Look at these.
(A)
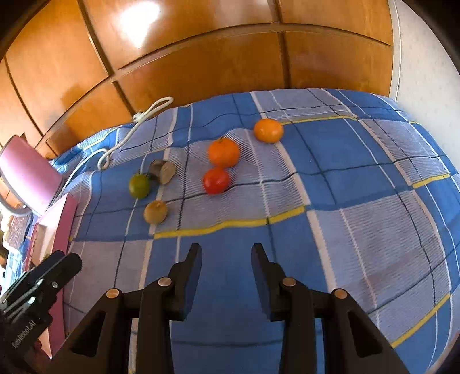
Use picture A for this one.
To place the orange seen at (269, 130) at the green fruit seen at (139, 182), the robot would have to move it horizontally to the left in the image.
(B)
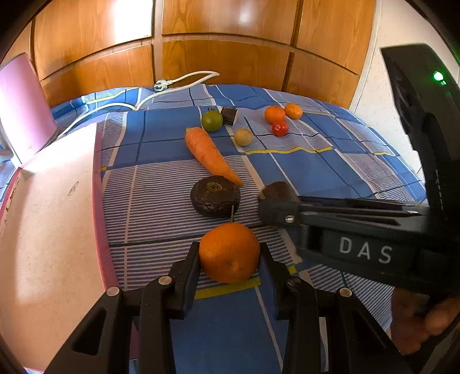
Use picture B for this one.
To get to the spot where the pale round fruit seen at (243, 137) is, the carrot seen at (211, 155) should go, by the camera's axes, 38 millimeters to the right, 37 millimeters up and 42 millimeters forward.
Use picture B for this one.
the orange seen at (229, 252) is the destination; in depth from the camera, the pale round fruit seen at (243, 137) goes closer
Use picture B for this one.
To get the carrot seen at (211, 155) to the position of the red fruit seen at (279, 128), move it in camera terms 99 millimeters to the right, 67 millimeters up and 73 millimeters forward.
